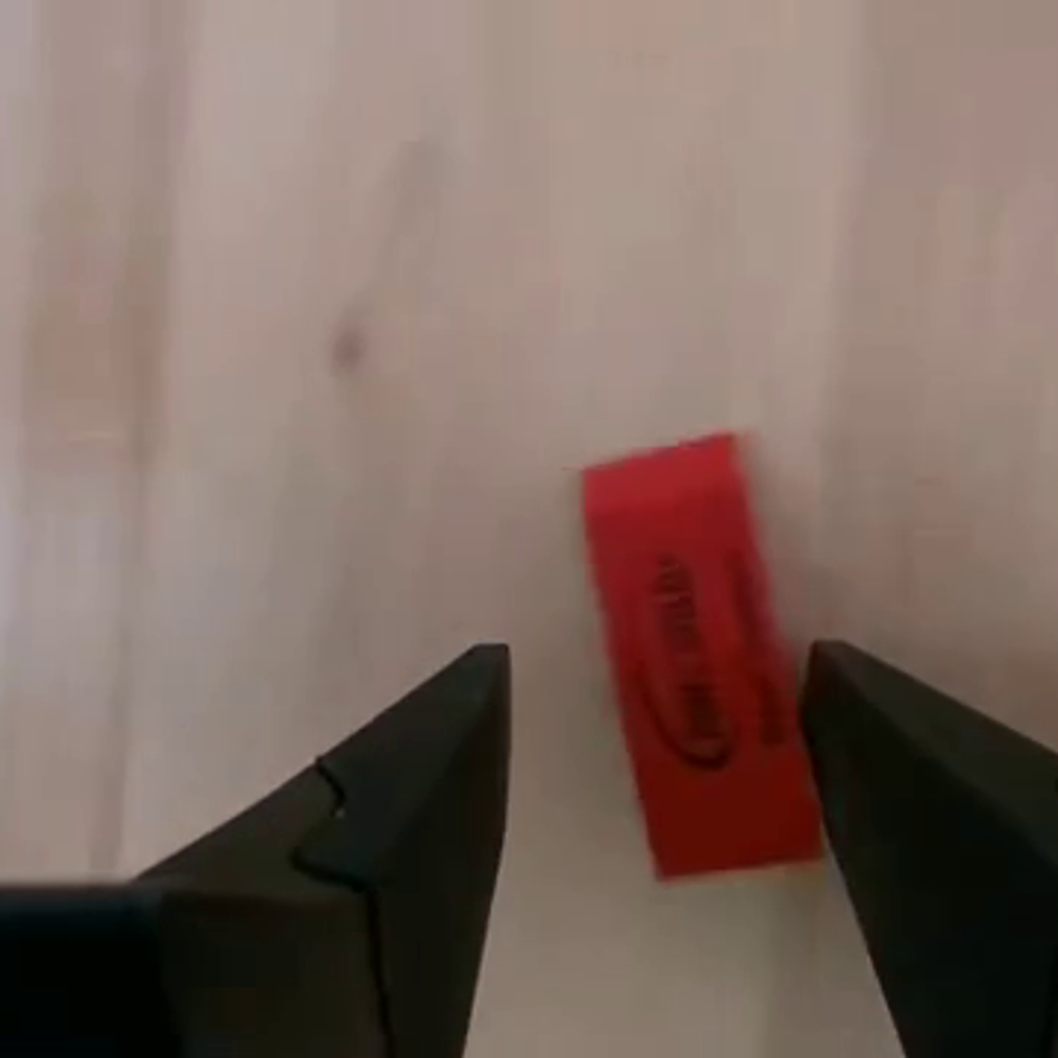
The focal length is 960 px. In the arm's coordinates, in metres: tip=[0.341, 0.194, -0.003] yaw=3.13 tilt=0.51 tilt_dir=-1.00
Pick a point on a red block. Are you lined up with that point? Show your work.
Red block: pixel (697, 656)
Going straight down, the gripper lands at: (673, 684)
Offset right in the image: about 0.003 m
Offset up in the image: about 0.003 m
Image right, in the arm's axes = (cos(yaw), sin(yaw)) = (cos(3.13), sin(3.13)) = (-1.000, 0.012)
Image up, in the arm's axes = (-sin(yaw), cos(yaw)) = (-0.012, -1.000)
Move = offset right * image right + offset up * image up = 0.003 * (-1.000, 0.012) + 0.003 * (-0.012, -1.000) = (-0.003, -0.003) m
Target = tip + move = (0.341, 0.194) + (-0.003, -0.003) = (0.338, 0.191) m
Distance to move = sqrt((-0.003)^2 + (-0.003)^2) = 0.004 m
Lined up (within 0.02 m)? 0.004 < 0.02, so yes
